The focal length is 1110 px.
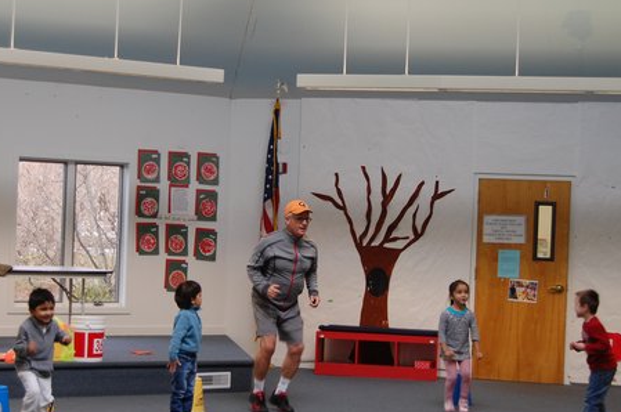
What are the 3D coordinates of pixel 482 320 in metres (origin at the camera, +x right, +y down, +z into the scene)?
(1.66, 1.10, 10.81)

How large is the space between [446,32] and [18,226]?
14.6ft

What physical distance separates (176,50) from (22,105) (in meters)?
1.55

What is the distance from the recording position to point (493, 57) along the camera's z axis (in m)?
10.5

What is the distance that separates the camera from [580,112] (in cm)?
1087

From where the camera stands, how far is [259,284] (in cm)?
832

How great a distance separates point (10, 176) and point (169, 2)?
234cm

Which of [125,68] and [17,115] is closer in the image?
[125,68]

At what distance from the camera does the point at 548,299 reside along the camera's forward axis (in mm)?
10729

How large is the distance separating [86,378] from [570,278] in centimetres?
477

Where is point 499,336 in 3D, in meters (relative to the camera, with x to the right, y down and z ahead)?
(1.83, 1.26, 10.78)

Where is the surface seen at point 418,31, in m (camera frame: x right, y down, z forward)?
(0.97, -1.58, 10.08)

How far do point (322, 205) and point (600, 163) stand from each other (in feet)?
8.96

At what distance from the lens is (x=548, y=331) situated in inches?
423

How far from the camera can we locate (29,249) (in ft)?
35.4

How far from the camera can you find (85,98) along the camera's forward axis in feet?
35.6

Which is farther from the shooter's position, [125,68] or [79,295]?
[79,295]

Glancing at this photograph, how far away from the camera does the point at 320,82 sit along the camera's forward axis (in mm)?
8446

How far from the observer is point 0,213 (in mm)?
10478

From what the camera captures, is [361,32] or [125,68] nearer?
[125,68]

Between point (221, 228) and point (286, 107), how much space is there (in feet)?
4.62
